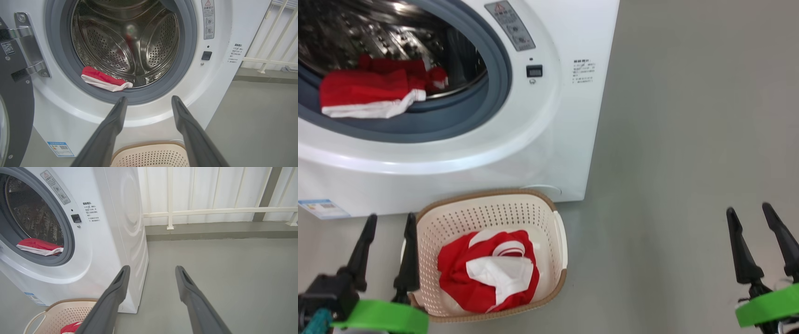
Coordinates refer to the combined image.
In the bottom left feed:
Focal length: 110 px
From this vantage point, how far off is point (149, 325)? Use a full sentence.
Point (149, 325) has a depth from the camera of 49 centimetres.
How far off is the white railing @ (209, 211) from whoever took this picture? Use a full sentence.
The depth of the white railing @ (209, 211) is 103 centimetres.
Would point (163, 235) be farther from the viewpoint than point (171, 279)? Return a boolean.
true
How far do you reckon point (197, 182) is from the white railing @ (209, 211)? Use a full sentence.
The distance from point (197, 182) to the white railing @ (209, 211) is 27 centimetres.
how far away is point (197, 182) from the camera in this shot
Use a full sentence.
Measured from the camera, point (197, 182) is 96 centimetres away.
